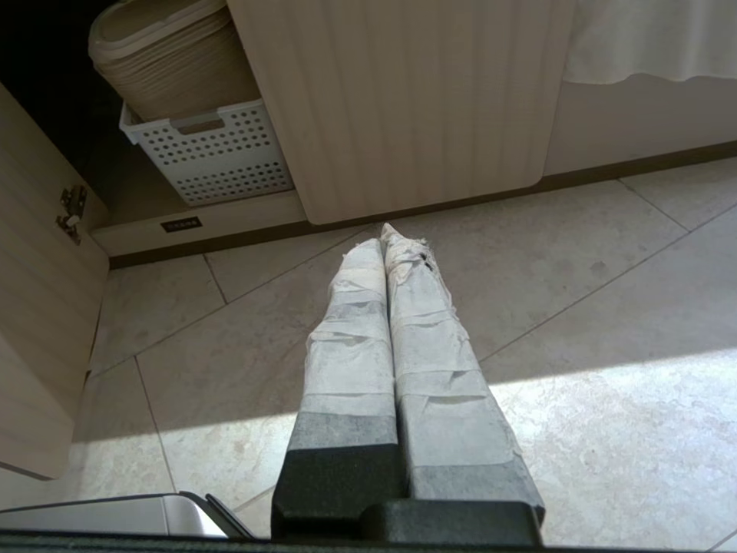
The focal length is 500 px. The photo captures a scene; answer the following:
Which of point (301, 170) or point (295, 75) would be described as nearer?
point (295, 75)

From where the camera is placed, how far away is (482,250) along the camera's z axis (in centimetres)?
87.3

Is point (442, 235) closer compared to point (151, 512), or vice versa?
point (151, 512)

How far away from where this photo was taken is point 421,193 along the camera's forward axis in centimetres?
86.5

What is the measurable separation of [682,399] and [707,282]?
205mm

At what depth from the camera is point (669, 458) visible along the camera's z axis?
650 millimetres

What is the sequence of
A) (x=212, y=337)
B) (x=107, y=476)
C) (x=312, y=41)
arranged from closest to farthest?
(x=312, y=41) < (x=107, y=476) < (x=212, y=337)

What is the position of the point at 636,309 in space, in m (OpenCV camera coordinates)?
(0.407, 0.050, 0.769)

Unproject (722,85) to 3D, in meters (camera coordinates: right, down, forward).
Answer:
(0.528, -0.285, 0.757)

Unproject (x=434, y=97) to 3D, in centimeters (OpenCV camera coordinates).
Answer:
(9.3, -25.4, 70.6)

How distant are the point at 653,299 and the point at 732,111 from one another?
1.087 feet

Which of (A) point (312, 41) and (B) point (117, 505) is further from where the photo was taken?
(A) point (312, 41)

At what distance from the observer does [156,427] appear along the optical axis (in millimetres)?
780

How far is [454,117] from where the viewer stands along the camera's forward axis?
73.5 centimetres

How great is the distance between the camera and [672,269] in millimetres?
799

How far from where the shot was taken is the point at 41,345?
0.738 metres

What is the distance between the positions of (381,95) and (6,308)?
0.616 metres

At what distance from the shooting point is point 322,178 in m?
0.809

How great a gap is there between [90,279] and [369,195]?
0.521 metres

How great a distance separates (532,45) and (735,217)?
0.477 meters

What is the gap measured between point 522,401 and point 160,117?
70.9 cm

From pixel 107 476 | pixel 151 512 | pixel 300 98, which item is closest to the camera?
pixel 151 512

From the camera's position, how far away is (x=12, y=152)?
72.2 cm
